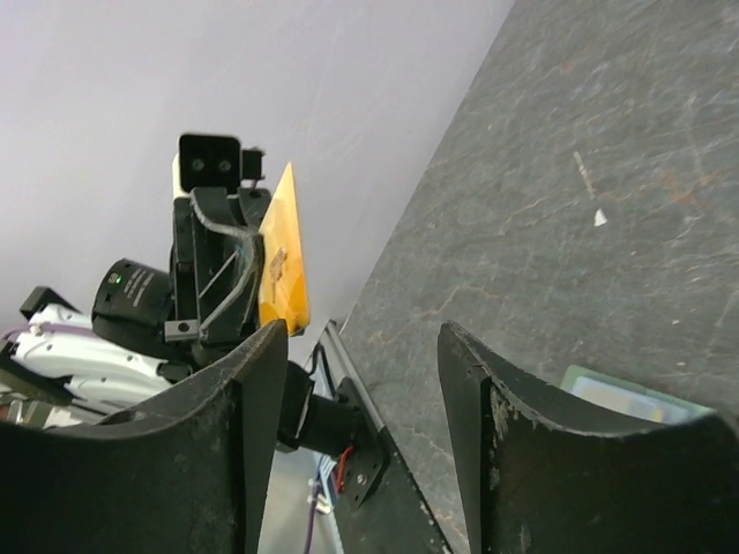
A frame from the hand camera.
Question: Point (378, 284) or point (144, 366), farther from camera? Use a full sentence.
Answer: Of point (378, 284) and point (144, 366), the one sitting further away is point (378, 284).

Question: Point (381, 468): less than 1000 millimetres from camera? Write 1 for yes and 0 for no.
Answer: 1

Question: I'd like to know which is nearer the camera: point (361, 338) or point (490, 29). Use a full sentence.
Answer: Comparing point (361, 338) and point (490, 29), the smaller distance from the camera belongs to point (361, 338).

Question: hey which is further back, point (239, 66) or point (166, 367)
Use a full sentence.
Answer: Depth comparison of point (239, 66) and point (166, 367): the farther is point (239, 66).

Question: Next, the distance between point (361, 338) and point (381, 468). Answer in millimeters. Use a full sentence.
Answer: The direct distance between point (361, 338) and point (381, 468) works out to 239 millimetres.

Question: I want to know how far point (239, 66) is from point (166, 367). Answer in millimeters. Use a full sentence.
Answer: Measured point to point, point (239, 66) and point (166, 367) are 519 millimetres apart.

